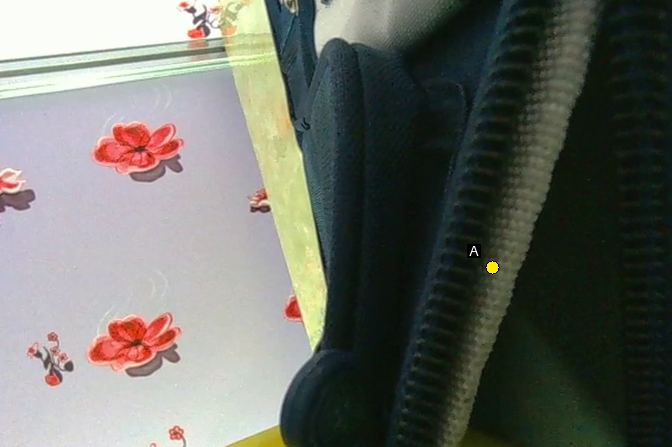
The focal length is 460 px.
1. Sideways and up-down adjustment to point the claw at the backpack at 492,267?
Right: 1.5cm and up: 4.8cm
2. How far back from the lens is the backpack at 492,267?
Around 5.4cm
